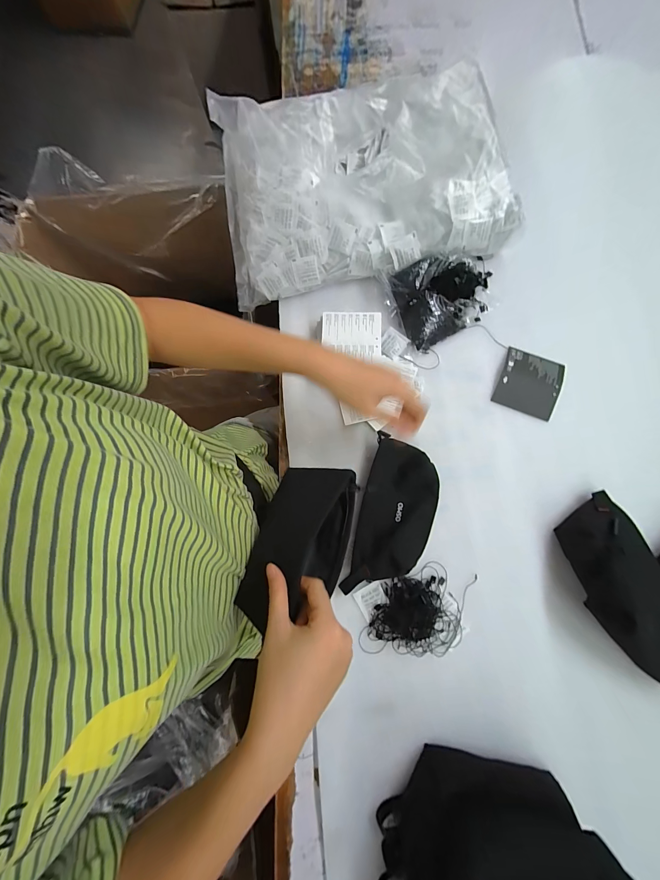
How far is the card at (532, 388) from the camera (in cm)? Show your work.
Edges: (499, 373), (559, 394)
Real size ≈ 9.9 cm
Apparent size = √((559 - 499)² + (394 - 373)²) = 64 px
Focal length ≈ 300 px
Depth = focal length · real size / apparent size = 300 · 9.9 / 64 = 46.4 cm
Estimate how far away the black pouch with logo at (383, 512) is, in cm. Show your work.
Edges: (386, 435), (344, 594)
Real size ≈ 22.9 cm
Apparent size = √((386 - 344)² + (594 - 435)²) = 164 px
Depth = focal length · real size / apparent size = 300 · 22.9 / 164 = 41.9 cm
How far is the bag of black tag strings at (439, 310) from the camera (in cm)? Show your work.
Edges: (398, 321), (491, 272)
Real size ≈ 16.4 cm
Apparent size = √((491 - 398)² + (321 - 272)²) = 105 px
Depth = focal length · real size / apparent size = 300 · 16.4 / 105 = 46.9 cm
